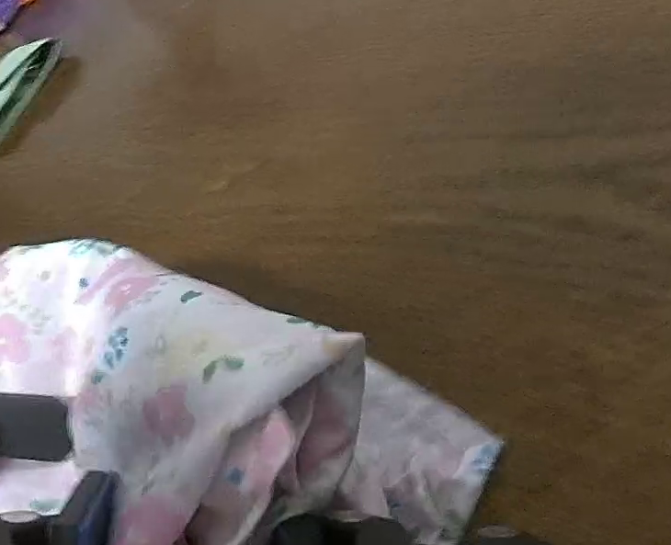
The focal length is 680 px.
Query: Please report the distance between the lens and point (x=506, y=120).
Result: Estimated at 20.1 cm.
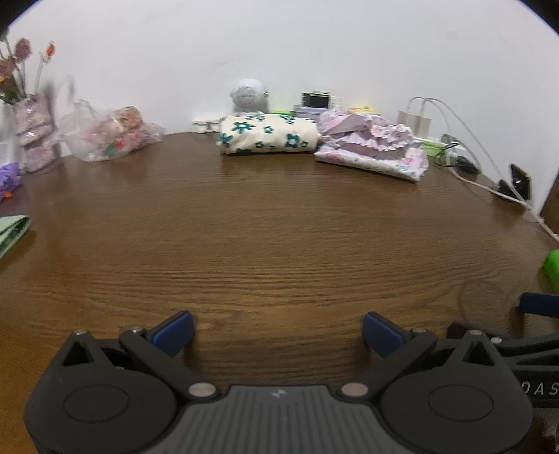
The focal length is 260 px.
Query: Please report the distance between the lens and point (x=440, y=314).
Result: Estimated at 16.5 cm.
